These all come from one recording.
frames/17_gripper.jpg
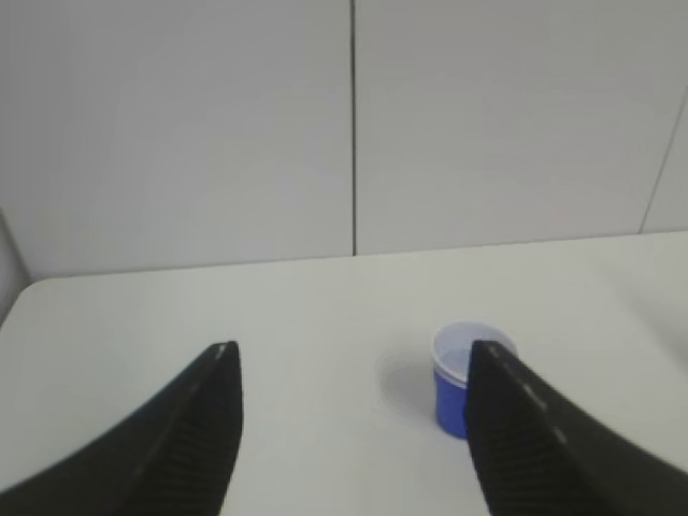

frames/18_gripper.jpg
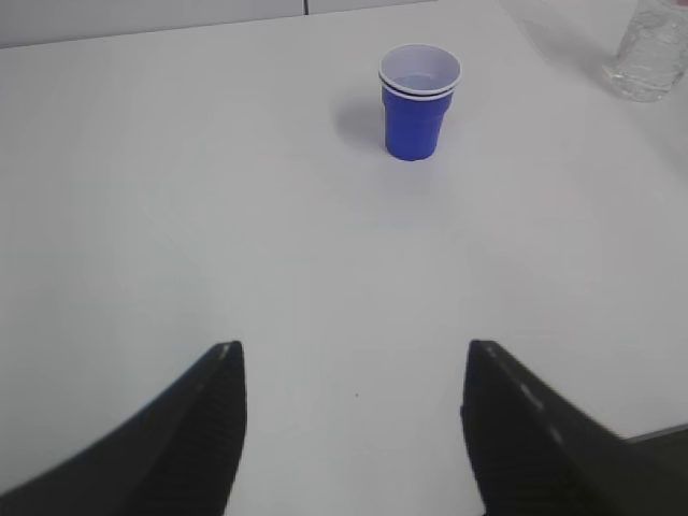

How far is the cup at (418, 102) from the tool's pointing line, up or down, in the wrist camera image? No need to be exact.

Around 22 millimeters up, I think.

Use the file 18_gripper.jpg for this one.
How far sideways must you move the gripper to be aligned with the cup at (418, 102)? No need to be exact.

About 57 millimeters right.

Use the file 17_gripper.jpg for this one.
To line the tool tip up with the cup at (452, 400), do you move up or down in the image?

Shift down.

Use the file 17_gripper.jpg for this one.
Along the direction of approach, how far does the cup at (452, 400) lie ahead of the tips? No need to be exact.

247 millimeters ahead.

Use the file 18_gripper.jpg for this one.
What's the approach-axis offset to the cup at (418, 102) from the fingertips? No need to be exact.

Around 350 millimeters to go.

